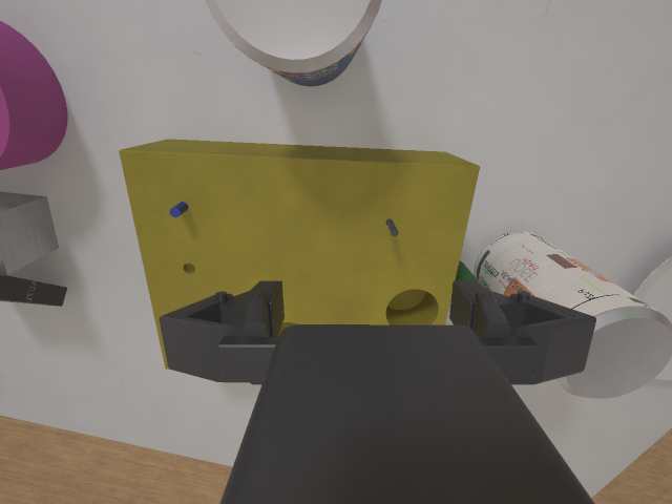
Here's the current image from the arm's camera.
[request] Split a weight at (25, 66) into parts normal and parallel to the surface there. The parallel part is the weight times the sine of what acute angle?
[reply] 90 deg
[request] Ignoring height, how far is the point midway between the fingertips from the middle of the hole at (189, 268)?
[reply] 4.4 in
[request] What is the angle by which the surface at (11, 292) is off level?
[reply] 90 deg
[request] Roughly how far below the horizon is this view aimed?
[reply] 66 deg
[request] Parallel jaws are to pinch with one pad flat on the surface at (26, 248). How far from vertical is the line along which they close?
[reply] 90 deg
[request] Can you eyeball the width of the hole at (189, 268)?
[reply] 0.3 in
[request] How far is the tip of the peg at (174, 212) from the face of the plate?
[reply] 0.5 in
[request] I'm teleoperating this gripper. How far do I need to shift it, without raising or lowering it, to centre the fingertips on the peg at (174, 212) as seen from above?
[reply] 4.4 in
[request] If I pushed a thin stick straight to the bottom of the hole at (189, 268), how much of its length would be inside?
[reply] 0.2 in
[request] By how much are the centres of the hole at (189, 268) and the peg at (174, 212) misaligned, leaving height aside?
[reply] 1.7 in
